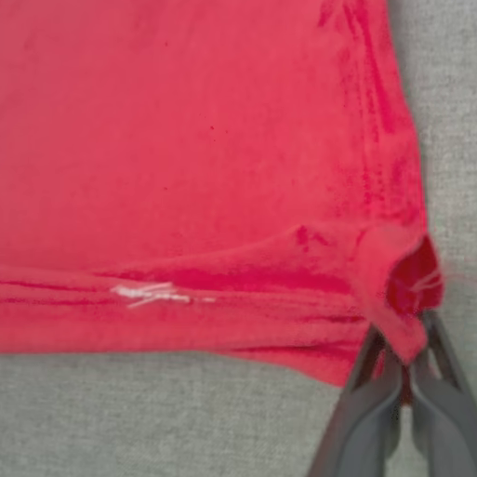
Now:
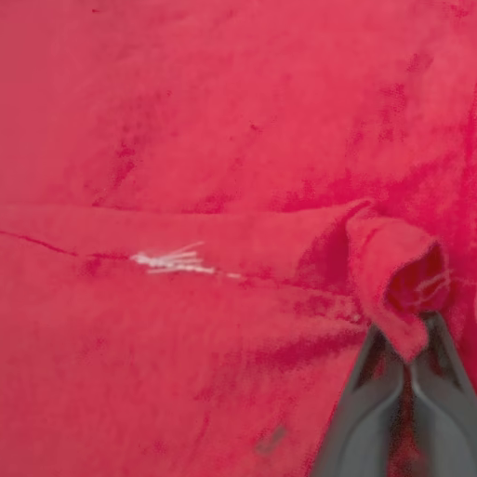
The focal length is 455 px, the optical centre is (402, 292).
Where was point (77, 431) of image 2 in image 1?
[129, 109]
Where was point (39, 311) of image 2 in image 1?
[95, 58]
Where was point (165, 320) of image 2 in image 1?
[179, 36]
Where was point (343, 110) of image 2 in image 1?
out of view
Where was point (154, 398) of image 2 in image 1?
[177, 77]
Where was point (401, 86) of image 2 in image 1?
out of view
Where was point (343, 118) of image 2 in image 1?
out of view
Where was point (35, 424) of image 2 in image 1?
[100, 115]
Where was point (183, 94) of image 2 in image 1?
out of view
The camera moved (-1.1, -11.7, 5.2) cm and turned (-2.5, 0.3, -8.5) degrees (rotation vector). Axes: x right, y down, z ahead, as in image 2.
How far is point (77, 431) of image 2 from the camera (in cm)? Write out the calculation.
In image 1: (129, 109)
Lens distortion: too large to triangulate
Depth by eye: about 10.2 cm
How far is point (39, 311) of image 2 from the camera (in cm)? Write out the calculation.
In image 1: (95, 58)
Lens distortion: too large to triangulate
Depth by eye: about 11.1 cm
